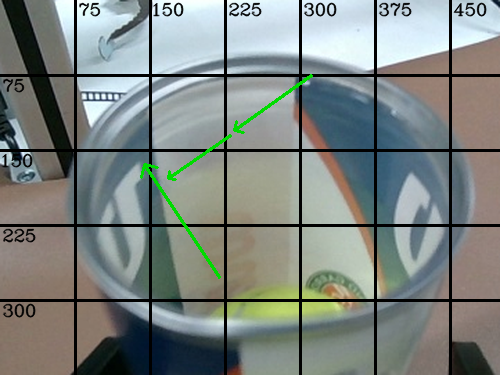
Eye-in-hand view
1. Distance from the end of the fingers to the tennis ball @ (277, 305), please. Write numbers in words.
two centimetres
